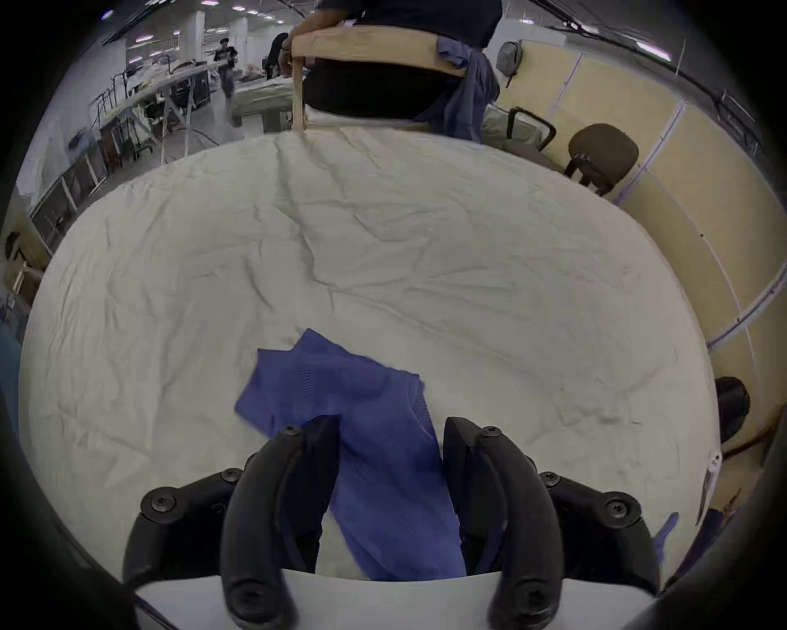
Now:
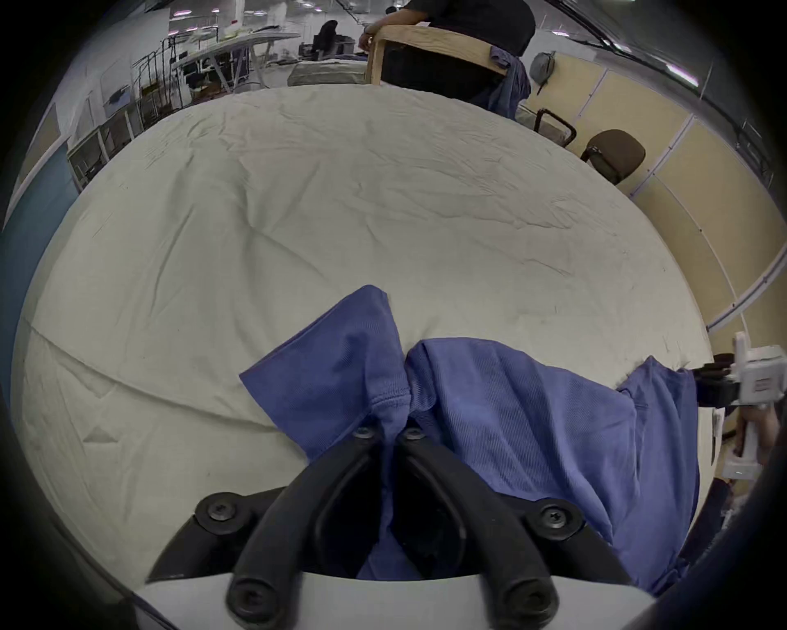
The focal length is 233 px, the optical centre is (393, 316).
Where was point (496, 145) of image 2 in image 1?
[409, 257]
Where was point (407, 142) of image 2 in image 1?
[192, 386]
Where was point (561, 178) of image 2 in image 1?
[545, 281]
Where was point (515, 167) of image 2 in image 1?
[430, 352]
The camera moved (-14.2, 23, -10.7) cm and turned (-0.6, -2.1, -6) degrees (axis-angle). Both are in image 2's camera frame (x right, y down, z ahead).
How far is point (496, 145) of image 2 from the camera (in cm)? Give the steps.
Match in image 1: (409, 257)
Lens distortion: too large to triangulate
Estimated depth: about 28.6 cm
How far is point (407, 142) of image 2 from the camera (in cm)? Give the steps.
Match in image 1: (192, 386)
Lens distortion: too large to triangulate
Estimated depth: about 21.9 cm
